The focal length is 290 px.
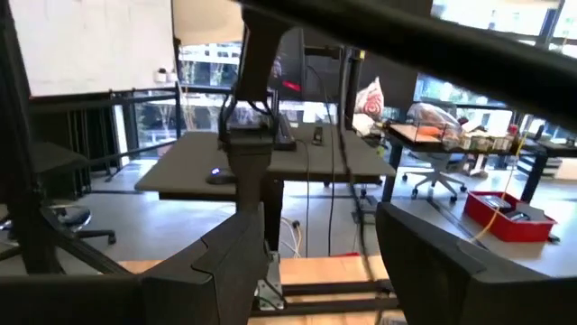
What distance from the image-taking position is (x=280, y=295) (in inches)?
25.50

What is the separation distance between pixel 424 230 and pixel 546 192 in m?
4.388

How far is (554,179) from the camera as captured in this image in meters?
3.555

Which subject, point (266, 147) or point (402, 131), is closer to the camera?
point (266, 147)

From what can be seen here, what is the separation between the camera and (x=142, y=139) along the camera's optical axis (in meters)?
3.053

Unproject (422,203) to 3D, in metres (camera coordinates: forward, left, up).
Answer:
(2.962, -1.310, -0.408)

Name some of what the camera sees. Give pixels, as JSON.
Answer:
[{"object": "thin dark strand", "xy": [341, 136]}]

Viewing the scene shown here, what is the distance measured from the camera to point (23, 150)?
447 mm

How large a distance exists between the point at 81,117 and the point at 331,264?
2.465m

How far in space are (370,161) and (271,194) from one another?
0.352 m

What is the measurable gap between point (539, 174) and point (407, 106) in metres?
1.402

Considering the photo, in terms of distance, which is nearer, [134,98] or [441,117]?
[441,117]

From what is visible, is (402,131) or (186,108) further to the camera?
(186,108)

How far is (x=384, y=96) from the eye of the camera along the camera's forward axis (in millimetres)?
3274

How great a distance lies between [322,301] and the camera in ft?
2.162

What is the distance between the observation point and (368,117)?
2950 millimetres

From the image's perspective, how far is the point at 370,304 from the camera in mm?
656

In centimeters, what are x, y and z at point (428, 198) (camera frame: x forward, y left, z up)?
(308.0, -143.0, -36.7)
